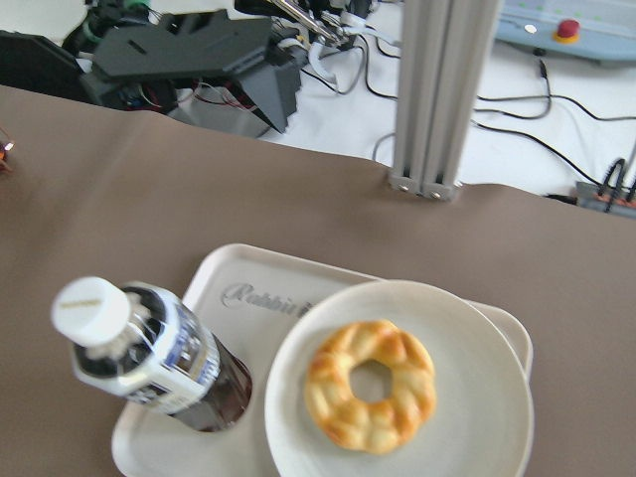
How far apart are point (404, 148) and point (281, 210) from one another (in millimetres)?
145

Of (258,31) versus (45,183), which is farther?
(258,31)

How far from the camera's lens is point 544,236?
0.43 metres

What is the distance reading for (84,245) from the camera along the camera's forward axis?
495 millimetres

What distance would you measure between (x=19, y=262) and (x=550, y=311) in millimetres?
534

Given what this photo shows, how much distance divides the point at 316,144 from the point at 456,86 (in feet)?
1.12

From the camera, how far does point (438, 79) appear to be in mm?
345

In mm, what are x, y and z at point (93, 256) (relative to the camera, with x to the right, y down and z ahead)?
(-238, 21, 486)

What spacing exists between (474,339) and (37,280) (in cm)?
43.6

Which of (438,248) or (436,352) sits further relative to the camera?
(438,248)

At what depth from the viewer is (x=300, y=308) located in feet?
1.40

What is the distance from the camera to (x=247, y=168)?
0.52m

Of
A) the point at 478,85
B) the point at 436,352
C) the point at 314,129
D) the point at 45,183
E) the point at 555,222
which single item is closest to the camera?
the point at 478,85

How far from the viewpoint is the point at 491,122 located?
649 mm

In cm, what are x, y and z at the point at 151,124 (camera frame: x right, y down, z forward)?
(-20.9, -14.0, 57.2)

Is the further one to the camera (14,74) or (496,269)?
(14,74)

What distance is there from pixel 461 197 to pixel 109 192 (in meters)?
0.39

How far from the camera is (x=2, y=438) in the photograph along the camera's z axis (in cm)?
40.0

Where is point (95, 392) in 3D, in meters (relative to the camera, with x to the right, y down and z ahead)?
(-0.200, 0.139, 0.412)

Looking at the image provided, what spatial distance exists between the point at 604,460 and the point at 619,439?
0.067 ft

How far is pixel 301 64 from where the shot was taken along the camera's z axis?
2.145 ft

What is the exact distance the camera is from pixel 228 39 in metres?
0.61

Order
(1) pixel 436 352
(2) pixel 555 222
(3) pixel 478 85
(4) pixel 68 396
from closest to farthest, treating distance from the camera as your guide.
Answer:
(3) pixel 478 85 < (1) pixel 436 352 < (4) pixel 68 396 < (2) pixel 555 222
